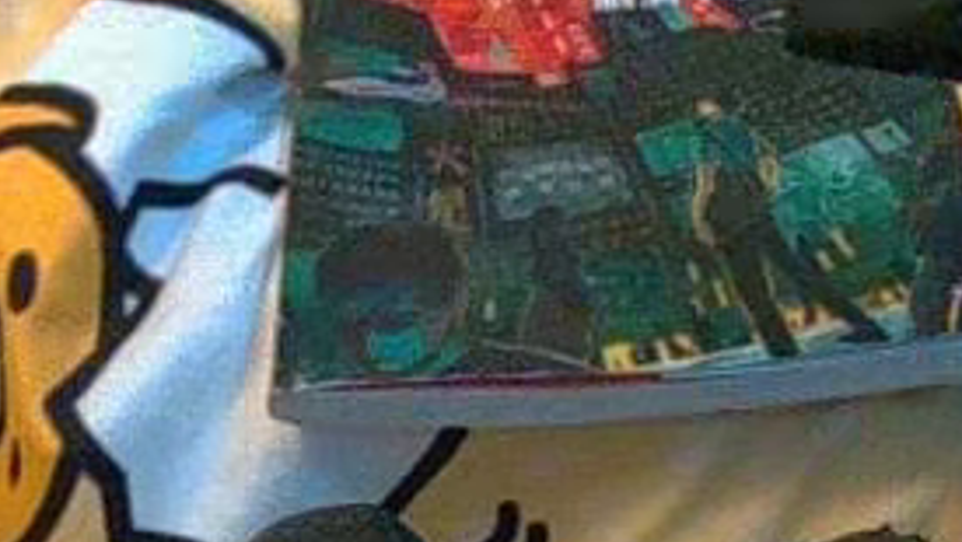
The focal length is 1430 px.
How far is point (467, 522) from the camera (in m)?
0.30
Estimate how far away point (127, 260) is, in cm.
29.0
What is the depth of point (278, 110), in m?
0.30
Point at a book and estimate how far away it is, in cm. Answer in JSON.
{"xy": [589, 204], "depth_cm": 28.3}
